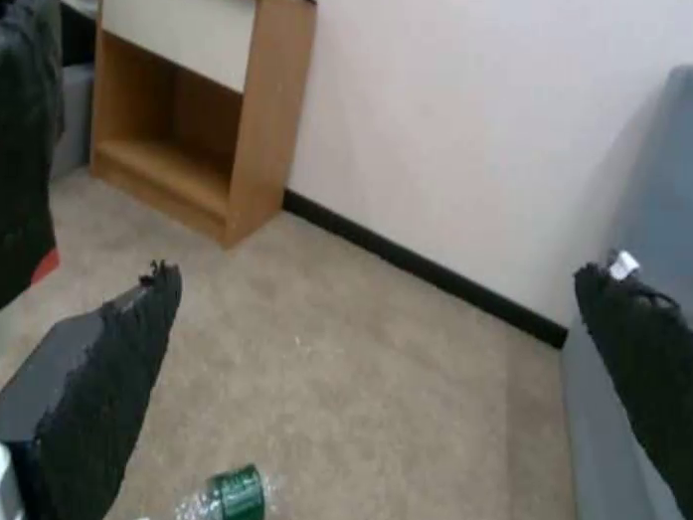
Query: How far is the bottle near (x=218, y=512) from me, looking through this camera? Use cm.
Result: 55.0cm
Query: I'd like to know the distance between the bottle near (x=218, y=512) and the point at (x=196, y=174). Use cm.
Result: 80.7cm
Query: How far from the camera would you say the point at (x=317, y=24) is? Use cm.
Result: 128.5cm
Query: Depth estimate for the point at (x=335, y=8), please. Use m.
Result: 1.263m
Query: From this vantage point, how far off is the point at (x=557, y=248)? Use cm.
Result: 121.2cm
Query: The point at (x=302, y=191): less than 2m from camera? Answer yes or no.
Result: Yes
